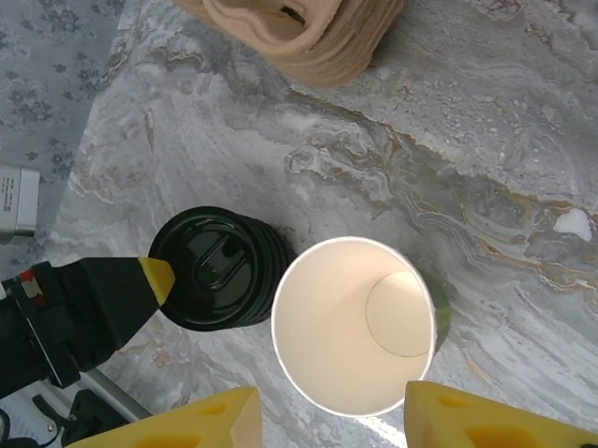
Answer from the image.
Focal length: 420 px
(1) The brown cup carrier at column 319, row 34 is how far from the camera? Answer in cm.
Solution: 24 cm
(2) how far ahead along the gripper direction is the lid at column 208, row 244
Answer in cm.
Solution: 22 cm
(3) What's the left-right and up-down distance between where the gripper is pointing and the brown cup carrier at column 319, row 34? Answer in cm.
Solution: 0 cm to the left, 8 cm up
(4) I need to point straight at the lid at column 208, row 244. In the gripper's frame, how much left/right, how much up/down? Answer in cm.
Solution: 9 cm to the left, 7 cm down
